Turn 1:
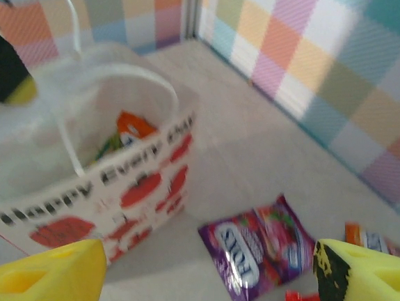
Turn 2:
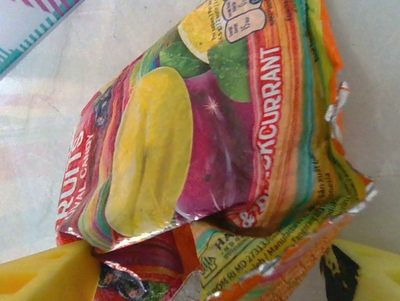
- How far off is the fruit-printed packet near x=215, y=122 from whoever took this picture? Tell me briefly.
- It's about 0.068 m away.
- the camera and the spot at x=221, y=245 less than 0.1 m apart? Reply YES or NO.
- YES.
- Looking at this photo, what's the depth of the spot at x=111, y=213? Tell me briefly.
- The depth is 0.073 m.
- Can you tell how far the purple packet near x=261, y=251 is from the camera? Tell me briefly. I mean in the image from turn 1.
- Looks like 0.419 m.
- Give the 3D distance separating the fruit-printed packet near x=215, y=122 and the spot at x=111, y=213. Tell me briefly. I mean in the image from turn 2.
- It comes to 0.037 m.
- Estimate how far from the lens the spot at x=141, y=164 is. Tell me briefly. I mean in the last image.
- 0.074 m.
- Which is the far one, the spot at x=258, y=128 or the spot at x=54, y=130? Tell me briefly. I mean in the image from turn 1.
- It would be the spot at x=258, y=128.
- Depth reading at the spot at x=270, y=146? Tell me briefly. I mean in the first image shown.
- Maybe 0.586 m.
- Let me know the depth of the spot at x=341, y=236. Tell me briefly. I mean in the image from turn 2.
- It's about 0.095 m away.
